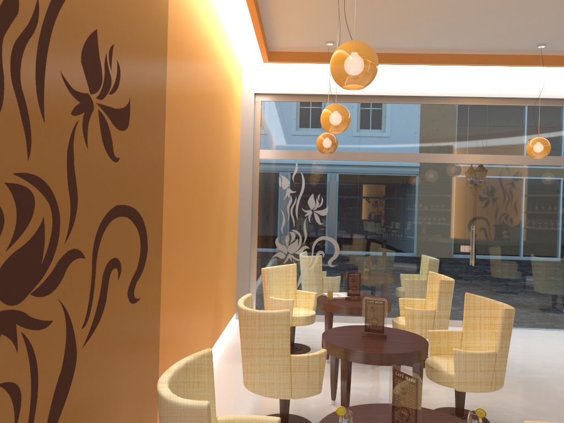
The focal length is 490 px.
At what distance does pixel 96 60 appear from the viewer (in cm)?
235

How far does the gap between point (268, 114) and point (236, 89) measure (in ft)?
2.70

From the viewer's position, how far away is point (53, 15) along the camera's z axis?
1940 mm

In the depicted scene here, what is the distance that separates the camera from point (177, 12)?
12.3 feet

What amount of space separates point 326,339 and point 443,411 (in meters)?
1.27

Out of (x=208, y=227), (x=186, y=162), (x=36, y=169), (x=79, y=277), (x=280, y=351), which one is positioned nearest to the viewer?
(x=36, y=169)

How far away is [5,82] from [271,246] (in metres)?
6.08

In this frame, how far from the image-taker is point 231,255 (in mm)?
6908

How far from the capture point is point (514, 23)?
19.0 feet

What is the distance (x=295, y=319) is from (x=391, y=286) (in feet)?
7.62

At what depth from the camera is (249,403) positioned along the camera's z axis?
4.34 metres

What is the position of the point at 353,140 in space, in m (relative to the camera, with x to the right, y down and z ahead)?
(1.10, -1.09, 7.53)

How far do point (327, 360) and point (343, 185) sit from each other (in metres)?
2.94

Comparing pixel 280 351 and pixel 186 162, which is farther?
pixel 186 162

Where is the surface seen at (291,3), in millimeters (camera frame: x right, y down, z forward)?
(106, -2294, 5374)

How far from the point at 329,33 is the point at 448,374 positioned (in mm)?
4359

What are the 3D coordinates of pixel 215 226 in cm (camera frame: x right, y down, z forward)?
(-77, 17, 564)

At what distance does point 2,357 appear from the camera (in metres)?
1.67

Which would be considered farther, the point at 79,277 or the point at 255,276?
the point at 255,276

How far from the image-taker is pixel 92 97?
2312 mm

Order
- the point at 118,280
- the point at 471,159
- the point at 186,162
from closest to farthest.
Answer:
the point at 118,280 < the point at 186,162 < the point at 471,159

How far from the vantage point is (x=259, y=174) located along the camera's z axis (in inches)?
299
